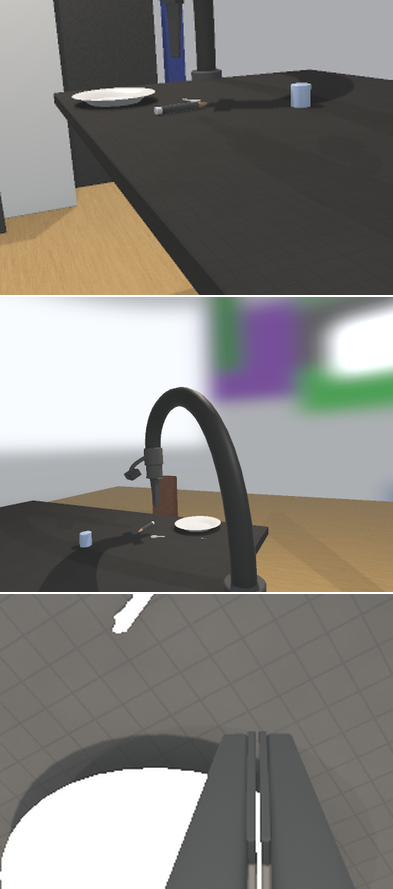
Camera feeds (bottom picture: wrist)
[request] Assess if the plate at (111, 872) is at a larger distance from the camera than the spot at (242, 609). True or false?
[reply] true
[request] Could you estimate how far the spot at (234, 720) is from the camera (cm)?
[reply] Maybe 23.9 cm.
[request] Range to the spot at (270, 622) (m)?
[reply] Close to 0.211 m.
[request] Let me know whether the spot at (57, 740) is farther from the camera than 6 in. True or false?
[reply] true
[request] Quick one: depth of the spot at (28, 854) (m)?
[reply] The depth is 0.277 m.
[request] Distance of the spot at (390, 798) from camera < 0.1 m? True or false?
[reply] false
